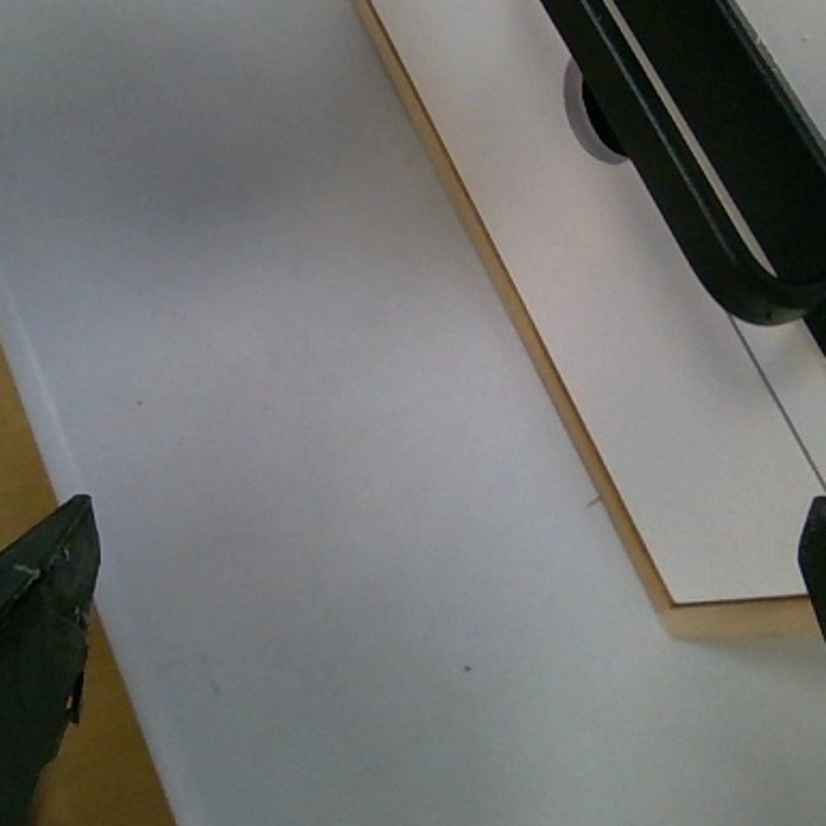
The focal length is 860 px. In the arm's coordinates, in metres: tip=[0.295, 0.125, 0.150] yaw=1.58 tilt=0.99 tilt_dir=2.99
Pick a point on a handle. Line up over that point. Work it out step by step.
Handle: at (685, 86)
Where the gripper would land: (221, 662)
Error right in the picture ≈ 0.089 m
Error up in the picture ≈ 0.129 m
Picture right, in the arm's axes = (cos(yaw), sin(yaw)) = (cos(1.58), sin(1.58)) = (-0.009, 1.000)
Picture up, in the arm's axes = (-sin(yaw), cos(yaw)) = (-1.000, -0.009)
Move = error right × picture right + error up × picture up = 0.089 × (-0.009, 1.000) + 0.129 × (-1.000, -0.009) = (-0.130, 0.088) m
New position = tip + move = (0.295, 0.125) + (-0.130, 0.088) = (0.165, 0.213) m
Distance to move = √((-0.130)² + 0.088²) = 0.157 m
Lined up before moving (within 0.02 m)? 0.157 ≥ 0.02, so no
